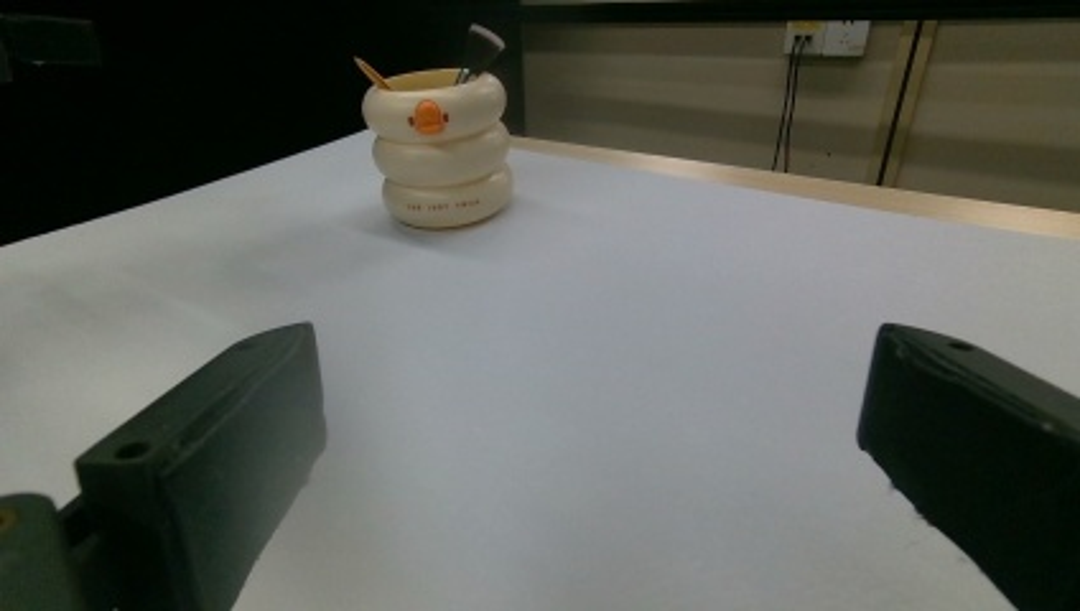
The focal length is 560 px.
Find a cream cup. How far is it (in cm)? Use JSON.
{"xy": [444, 133], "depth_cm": 36.8}
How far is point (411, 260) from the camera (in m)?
0.375
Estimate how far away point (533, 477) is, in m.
0.212
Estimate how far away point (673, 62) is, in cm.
146.0
